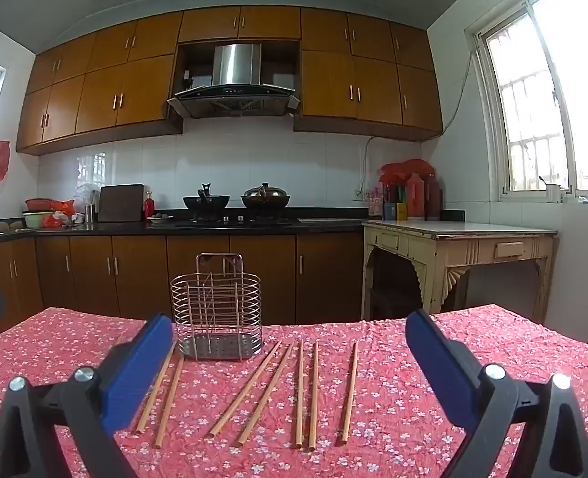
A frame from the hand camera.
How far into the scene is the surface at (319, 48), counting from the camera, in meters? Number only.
1.65
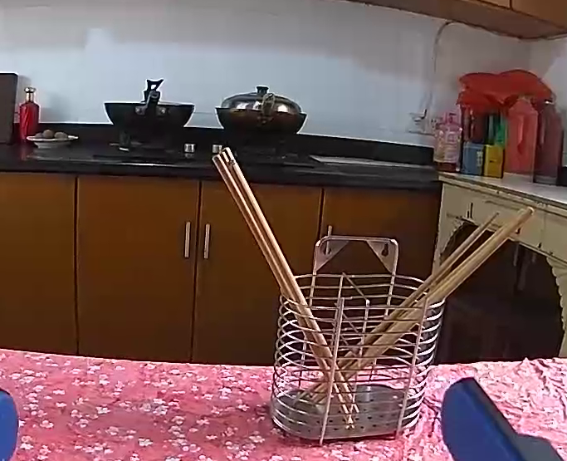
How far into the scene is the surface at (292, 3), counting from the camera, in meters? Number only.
1.97
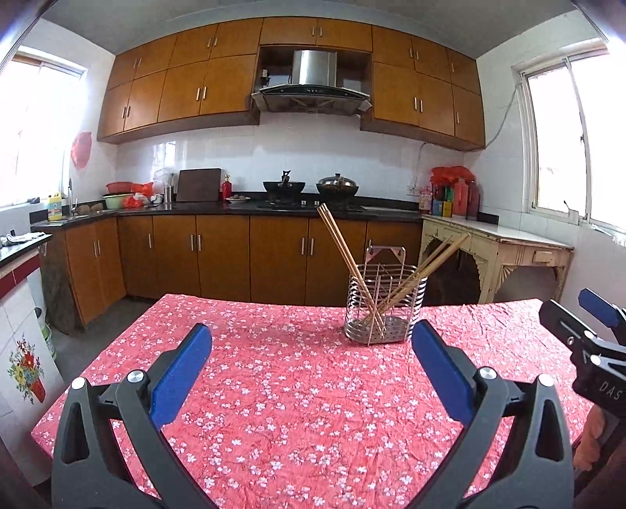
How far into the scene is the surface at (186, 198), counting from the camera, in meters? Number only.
1.85
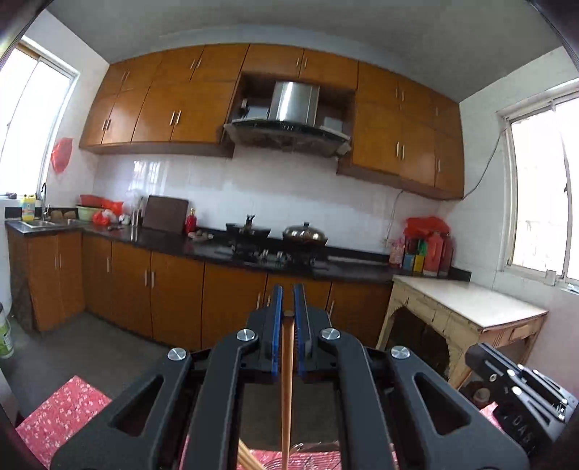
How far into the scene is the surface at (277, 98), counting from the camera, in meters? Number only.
1.42
